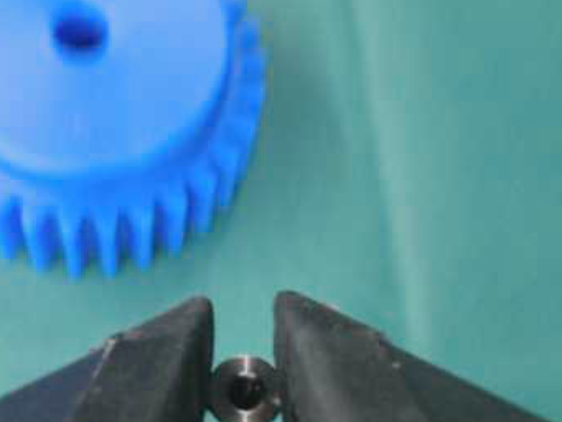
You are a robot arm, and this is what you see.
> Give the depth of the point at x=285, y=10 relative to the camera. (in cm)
31.0cm
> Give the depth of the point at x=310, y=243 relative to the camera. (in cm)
28.6cm
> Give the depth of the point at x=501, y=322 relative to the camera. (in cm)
28.5cm
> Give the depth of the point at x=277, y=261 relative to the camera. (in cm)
28.3cm
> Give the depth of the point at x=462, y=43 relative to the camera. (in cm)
31.3cm
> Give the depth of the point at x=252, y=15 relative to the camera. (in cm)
30.8cm
